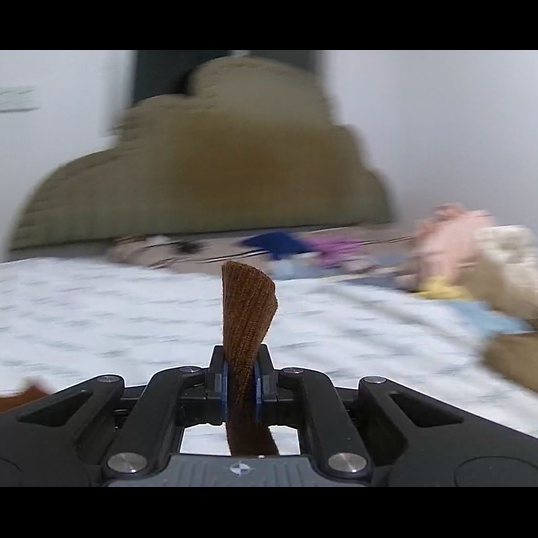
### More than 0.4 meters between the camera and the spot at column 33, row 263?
Yes

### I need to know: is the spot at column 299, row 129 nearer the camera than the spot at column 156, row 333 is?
No

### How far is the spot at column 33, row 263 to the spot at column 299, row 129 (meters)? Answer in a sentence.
The distance from the spot at column 33, row 263 to the spot at column 299, row 129 is 1.339 meters.

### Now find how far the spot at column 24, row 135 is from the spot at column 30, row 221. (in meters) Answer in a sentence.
Taking depth into account, the spot at column 30, row 221 and the spot at column 24, row 135 are 0.307 meters apart.

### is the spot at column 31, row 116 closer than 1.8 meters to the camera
Yes

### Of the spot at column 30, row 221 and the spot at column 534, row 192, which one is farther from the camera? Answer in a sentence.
Of the spot at column 534, row 192 and the spot at column 30, row 221, the camera is farther from the spot at column 534, row 192.

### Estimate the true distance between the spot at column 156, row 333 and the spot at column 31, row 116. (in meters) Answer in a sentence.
Measured point to point, the spot at column 156, row 333 and the spot at column 31, row 116 are 1.017 meters apart.

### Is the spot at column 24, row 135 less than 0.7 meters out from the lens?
No

